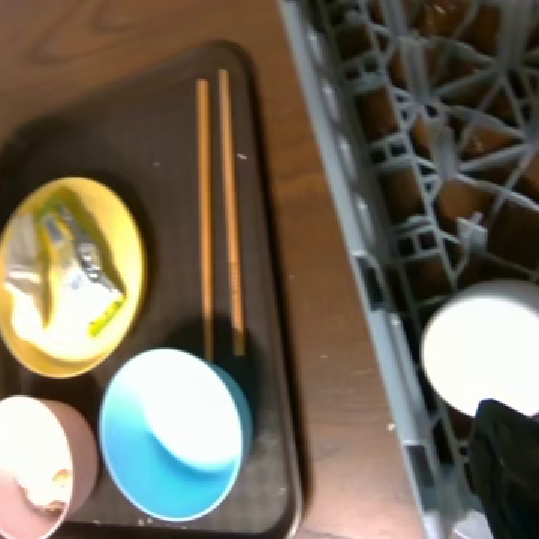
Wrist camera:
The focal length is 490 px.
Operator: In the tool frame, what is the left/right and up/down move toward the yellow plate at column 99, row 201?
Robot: Left 0.113 m and down 0.059 m.
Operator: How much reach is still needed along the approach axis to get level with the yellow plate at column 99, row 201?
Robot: 0.358 m.
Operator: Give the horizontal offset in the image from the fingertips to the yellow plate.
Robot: Left 0.113 m.
